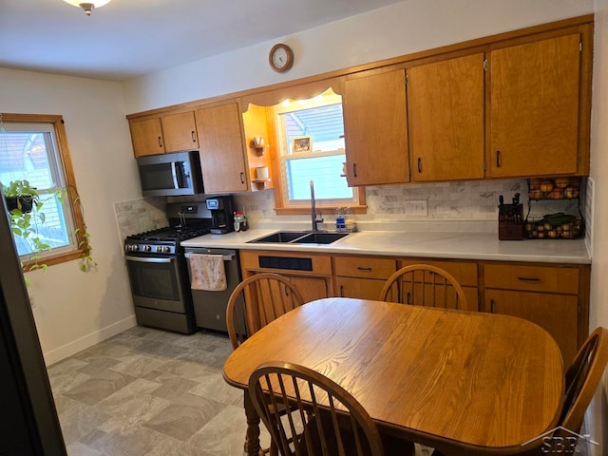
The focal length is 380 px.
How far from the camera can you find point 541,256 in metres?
2.05

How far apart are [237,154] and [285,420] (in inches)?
83.2

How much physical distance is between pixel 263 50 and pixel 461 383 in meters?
2.77

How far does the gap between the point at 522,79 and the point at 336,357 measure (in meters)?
1.91

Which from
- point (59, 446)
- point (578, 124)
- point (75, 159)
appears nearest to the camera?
point (59, 446)

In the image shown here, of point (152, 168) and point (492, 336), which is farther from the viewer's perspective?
point (152, 168)

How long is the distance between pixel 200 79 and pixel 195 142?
555 millimetres

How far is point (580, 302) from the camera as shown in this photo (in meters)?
2.01

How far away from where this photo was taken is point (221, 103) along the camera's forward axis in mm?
3275

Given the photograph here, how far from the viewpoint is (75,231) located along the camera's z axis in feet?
11.4

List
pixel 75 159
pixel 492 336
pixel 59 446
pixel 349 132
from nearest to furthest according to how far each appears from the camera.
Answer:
pixel 59 446, pixel 492 336, pixel 349 132, pixel 75 159

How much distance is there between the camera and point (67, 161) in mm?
3402

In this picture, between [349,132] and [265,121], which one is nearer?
[349,132]

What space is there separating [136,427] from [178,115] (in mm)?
2557

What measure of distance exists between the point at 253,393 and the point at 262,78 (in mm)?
2589

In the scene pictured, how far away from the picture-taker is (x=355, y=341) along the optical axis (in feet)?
4.88

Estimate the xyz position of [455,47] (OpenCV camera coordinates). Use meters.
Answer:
(0.93, -1.10, 2.35)

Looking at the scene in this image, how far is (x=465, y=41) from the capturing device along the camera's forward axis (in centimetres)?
232

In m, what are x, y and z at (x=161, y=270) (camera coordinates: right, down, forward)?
(-1.32, 0.39, 3.55)

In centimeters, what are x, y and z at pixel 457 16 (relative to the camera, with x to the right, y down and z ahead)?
(94, -129, 234)

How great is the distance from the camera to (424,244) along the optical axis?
2537 mm

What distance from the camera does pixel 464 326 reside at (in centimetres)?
151

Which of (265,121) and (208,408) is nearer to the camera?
(208,408)
